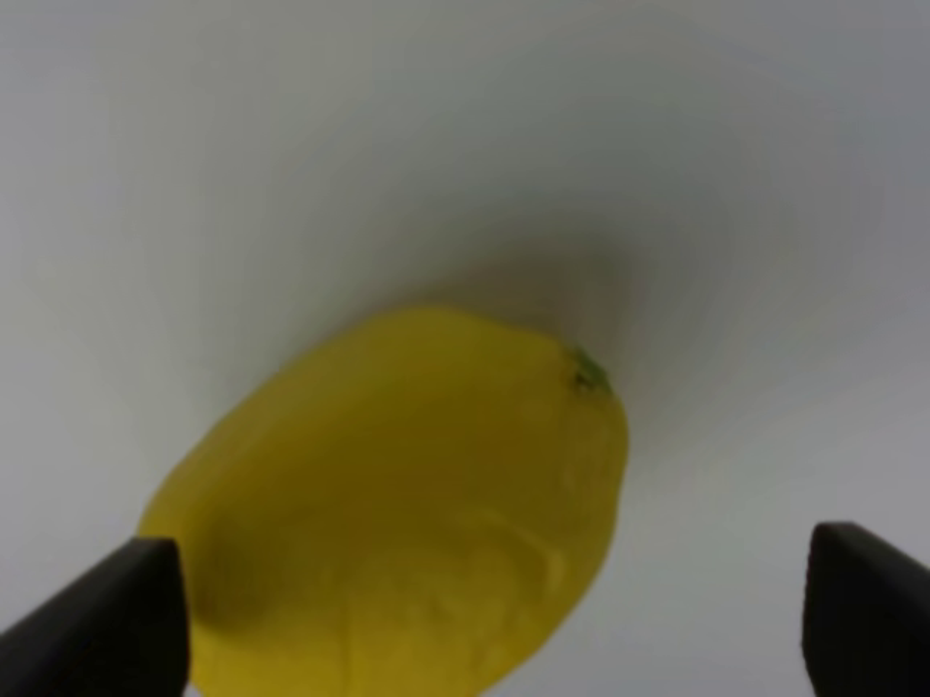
| gripper line-up move for the lemon (cm; positive means right and down) | [-1.3, -0.6] |
| the lemon depth from viewpoint (cm) | 12.0 |
